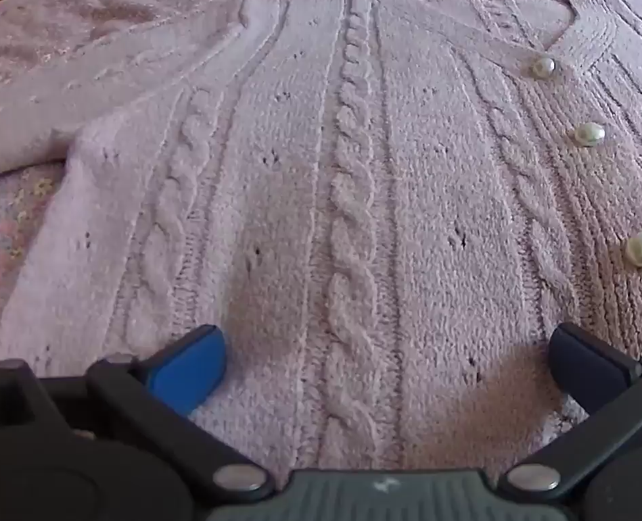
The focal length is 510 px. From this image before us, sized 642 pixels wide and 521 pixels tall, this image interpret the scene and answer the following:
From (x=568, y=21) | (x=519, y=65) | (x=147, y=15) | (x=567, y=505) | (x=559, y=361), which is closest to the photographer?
(x=567, y=505)

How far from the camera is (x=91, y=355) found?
0.141m

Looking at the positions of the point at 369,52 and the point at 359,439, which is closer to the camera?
the point at 359,439

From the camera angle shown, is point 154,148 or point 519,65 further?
point 519,65

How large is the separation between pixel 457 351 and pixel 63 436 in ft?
0.341

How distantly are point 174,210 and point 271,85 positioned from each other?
0.100 meters

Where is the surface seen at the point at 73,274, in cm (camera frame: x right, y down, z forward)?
(-8.7, 0.7, 16.1)

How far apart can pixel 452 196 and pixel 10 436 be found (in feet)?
0.513

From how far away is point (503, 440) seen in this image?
12.1 centimetres

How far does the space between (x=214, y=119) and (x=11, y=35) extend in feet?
1.339

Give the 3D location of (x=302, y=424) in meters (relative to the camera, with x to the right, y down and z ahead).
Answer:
(-0.005, 0.042, 0.126)

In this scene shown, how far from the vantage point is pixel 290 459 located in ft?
0.388

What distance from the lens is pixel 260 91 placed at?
240mm

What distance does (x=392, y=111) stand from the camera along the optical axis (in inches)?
8.58

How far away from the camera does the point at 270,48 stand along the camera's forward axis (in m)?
0.279

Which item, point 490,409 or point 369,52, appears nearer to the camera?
point 490,409

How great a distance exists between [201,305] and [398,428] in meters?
0.068

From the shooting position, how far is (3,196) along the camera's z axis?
8.21 inches

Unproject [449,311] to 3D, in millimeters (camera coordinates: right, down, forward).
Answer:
(38, 15, 146)

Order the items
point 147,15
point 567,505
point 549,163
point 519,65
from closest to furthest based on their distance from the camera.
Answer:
point 567,505 → point 549,163 → point 519,65 → point 147,15

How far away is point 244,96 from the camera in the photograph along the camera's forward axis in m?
0.236

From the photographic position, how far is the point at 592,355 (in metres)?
0.101

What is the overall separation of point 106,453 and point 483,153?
0.175 metres
